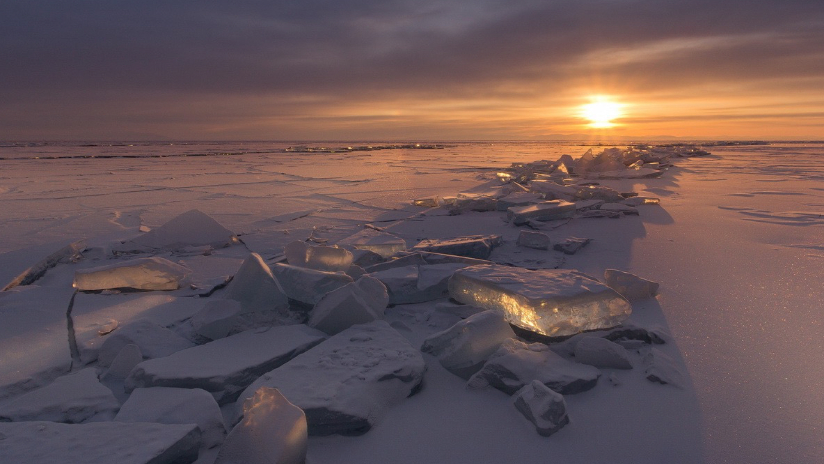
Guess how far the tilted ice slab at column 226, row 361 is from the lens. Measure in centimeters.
Roughly 276.8 centimeters.
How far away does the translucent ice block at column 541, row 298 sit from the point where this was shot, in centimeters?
Roughly 306.0 centimeters.
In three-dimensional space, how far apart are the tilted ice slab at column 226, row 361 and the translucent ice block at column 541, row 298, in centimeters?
Roughly 175.5 centimeters.
